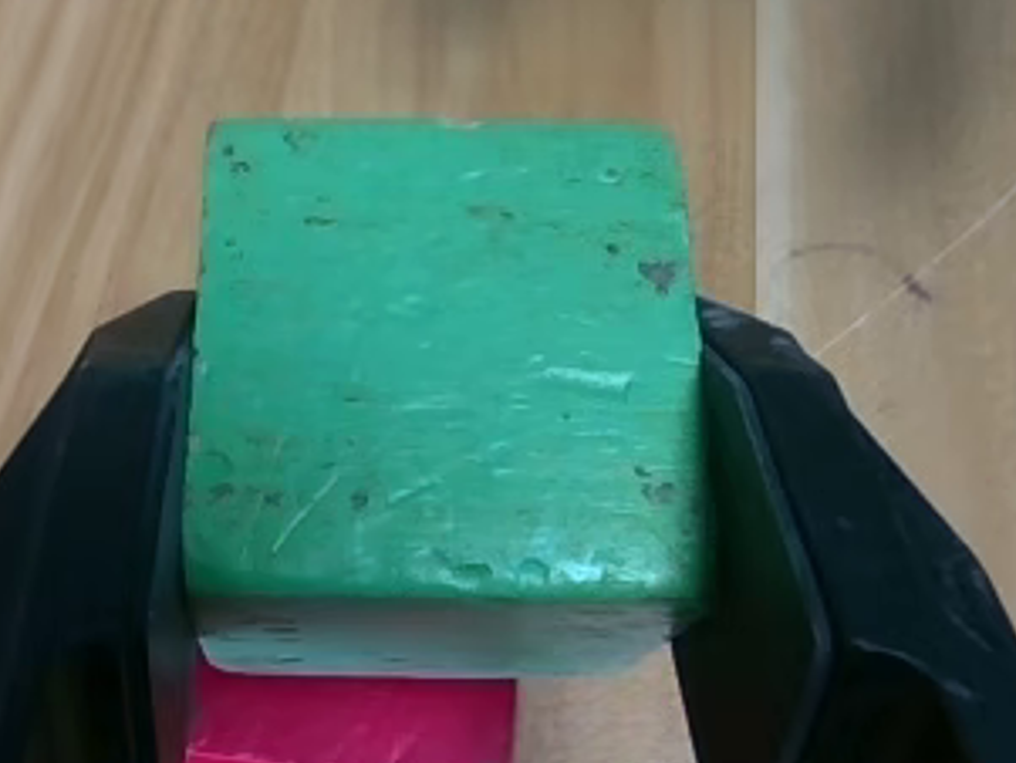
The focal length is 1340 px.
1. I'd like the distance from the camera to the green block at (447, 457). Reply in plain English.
The camera is 9.9 cm from the green block at (447, 457).
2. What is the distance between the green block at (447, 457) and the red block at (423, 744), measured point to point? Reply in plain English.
~4.9 cm
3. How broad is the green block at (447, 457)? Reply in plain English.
About 3.8 cm, judging by the image.
